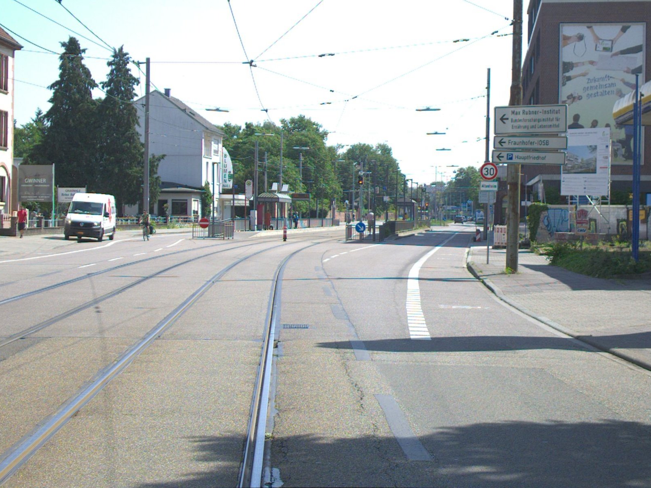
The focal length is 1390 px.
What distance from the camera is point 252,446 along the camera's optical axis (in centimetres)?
902

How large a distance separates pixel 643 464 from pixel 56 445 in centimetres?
367

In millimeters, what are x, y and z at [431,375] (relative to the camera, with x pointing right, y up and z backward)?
(1001, -1236, -13222)

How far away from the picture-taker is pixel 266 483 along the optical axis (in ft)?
26.0

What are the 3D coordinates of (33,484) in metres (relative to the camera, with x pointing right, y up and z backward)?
(-1.61, -1.32, -7.67)

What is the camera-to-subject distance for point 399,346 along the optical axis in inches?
632

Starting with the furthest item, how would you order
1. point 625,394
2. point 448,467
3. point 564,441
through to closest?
point 625,394, point 564,441, point 448,467

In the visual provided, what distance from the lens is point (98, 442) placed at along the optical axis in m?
9.10

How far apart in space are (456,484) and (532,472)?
73cm

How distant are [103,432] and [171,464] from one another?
126cm

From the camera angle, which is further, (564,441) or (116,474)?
(564,441)

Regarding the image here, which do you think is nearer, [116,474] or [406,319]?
[116,474]

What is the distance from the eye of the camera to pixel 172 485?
25.1 ft

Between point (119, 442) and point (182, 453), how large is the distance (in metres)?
0.59

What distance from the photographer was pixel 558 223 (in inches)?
2635

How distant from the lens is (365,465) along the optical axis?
841 centimetres

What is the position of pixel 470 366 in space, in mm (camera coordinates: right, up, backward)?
(1475, -1232, -14134)

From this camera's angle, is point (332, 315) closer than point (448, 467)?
No

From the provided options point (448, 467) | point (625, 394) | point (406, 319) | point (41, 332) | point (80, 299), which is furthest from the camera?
point (80, 299)

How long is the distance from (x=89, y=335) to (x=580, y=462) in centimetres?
917

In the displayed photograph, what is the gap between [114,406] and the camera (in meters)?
10.7

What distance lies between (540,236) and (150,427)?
192ft

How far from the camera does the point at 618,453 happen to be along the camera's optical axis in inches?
354
